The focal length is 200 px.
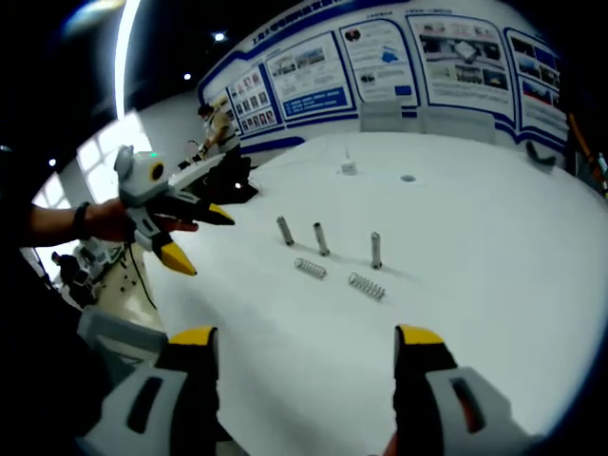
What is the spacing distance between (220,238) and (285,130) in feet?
9.143

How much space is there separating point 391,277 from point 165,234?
292 mm

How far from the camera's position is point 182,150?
347.3 cm

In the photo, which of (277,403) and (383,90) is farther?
(383,90)

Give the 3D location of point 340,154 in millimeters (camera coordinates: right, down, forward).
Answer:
(130, -317, 727)

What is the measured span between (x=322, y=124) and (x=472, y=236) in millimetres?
2516

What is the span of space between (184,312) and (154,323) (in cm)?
160.1

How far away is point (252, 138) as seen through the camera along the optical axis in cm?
325.7

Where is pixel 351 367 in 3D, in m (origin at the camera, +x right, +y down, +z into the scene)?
(0.046, 0.137, 0.172)

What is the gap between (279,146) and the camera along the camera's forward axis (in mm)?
3023

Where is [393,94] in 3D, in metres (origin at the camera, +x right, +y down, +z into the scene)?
(0.880, -1.435, 1.515)

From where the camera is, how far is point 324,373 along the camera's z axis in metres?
0.173

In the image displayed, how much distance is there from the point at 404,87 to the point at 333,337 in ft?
7.157

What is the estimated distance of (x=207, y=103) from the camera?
328.9cm

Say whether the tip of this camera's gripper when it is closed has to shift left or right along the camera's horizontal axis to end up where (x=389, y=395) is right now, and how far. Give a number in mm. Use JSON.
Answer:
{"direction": "right", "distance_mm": 76}

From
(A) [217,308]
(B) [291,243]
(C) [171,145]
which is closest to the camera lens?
(A) [217,308]

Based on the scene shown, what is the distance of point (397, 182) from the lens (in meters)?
0.443

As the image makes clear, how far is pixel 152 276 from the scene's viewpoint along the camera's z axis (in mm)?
413

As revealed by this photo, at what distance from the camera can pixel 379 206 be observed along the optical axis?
38.3cm

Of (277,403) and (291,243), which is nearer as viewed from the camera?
(277,403)

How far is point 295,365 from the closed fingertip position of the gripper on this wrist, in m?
0.105

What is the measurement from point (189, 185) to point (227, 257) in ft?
8.886

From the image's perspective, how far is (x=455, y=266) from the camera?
222mm

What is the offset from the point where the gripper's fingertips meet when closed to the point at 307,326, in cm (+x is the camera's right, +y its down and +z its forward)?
(-0.4, 4.9, 10.1)

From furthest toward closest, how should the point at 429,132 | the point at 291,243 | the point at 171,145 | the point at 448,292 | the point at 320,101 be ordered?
the point at 171,145 > the point at 320,101 > the point at 429,132 > the point at 291,243 > the point at 448,292

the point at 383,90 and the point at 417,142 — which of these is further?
the point at 383,90

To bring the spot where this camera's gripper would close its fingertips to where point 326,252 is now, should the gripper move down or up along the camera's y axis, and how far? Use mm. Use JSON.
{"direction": "up", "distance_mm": 35}
